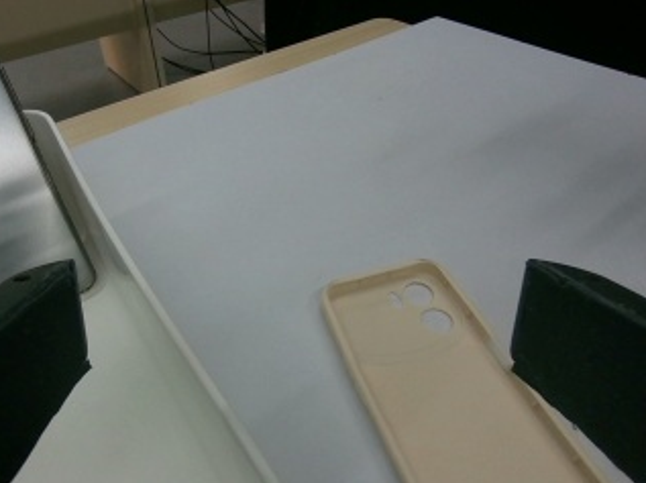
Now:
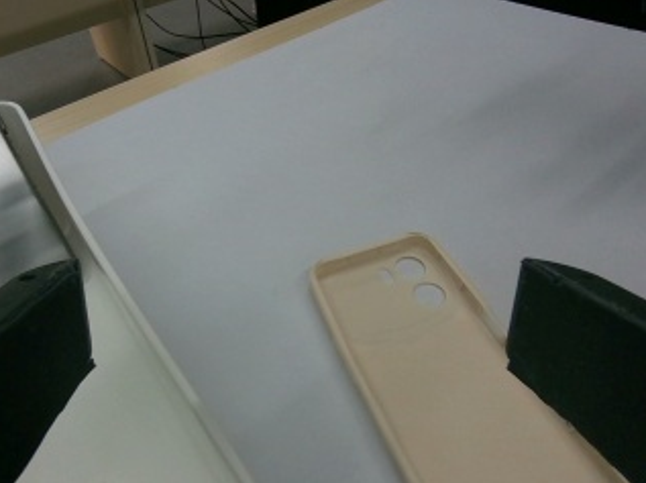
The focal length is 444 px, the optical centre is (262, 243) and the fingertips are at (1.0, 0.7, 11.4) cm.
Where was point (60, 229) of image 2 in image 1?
[77, 233]
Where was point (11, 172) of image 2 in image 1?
[33, 177]
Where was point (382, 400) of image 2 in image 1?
[389, 420]
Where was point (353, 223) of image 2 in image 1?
[364, 246]
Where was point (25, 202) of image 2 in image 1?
[41, 204]
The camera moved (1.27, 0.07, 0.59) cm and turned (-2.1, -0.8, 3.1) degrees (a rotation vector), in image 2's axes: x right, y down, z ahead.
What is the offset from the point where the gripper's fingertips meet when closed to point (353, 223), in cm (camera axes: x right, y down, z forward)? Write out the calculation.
Match in image 1: (364, 246)
Lens distortion: small
With the camera's turn undone = (364, 246) rotated by (2.1, 0.8, -3.1) degrees = (370, 224)
Parallax in x = 370 - 353 = 17 px
Pixels from centre = 370 - 262 = 108 px
Depth = (focal length * move right - pixels from centre * move ahead) / parallax = (444 * 1.27 - 108 * 0.59) / 17 = (563.88 - 63.72) / 17 = 500.16 / 17 = 29.4 cm
Right of the camera = (x - centre x) * depth / focal length = (353 - 262) * 29.4 / 444 = 6.0 cm
Down from the camera = (y - centre y) * depth / focal length = (223 - 243) * 29.4 / 444 = -1.3 cm
From the fingertips = (right, down, depth) - fingertips = (6.0, -1.3, 29.4) - (1.0, 0.7, 11.4) = (5.0, -2.0, 18.0) cm
Between the fingers? no
